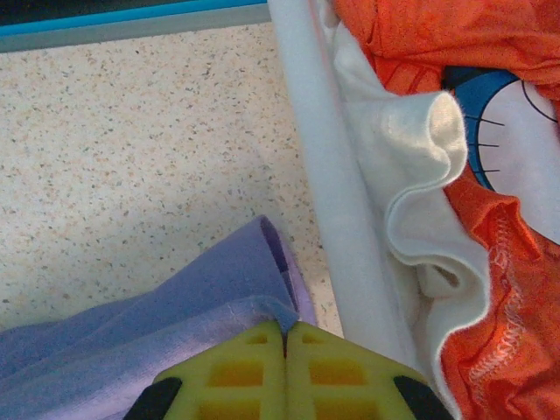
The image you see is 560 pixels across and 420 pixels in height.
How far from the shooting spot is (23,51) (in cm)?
25.6

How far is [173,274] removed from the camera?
8.03 inches

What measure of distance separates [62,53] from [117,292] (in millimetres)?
184

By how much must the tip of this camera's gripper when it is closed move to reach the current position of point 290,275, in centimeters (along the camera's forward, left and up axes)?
(9.6, -0.4, 0.1)

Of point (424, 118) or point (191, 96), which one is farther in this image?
point (191, 96)

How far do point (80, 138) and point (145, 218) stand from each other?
0.078m

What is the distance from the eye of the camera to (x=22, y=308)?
0.208m

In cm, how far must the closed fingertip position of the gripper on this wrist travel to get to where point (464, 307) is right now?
7.5

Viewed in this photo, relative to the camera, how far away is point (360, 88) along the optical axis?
0.532ft

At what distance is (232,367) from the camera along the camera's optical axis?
0.234 ft

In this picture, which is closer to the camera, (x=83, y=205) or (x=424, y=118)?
(x=424, y=118)

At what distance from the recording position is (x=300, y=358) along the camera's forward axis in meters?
0.070

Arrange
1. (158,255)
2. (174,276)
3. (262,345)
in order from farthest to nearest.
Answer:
(158,255) → (174,276) → (262,345)

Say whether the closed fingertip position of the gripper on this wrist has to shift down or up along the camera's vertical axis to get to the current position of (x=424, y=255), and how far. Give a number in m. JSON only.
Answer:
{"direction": "up", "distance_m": 0.019}

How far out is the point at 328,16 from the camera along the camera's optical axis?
18.4 cm

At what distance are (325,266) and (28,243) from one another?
0.189 meters

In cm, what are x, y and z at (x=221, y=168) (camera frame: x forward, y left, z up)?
(21.7, 3.8, 2.9)

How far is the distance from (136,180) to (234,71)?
0.324 feet

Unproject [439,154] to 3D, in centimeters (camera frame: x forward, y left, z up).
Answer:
(12.5, -5.8, 2.2)

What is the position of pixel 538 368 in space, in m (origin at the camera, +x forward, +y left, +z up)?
(0.137, -0.104, -0.063)

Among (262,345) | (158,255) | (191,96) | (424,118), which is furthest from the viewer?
(191,96)

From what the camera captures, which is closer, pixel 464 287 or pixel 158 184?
pixel 464 287

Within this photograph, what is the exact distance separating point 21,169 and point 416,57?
26.1 centimetres

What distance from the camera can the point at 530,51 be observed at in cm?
16.2

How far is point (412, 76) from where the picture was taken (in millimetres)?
190

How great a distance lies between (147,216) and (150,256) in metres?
0.026

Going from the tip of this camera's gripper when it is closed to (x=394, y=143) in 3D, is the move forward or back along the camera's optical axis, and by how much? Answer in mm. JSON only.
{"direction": "forward", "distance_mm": 42}
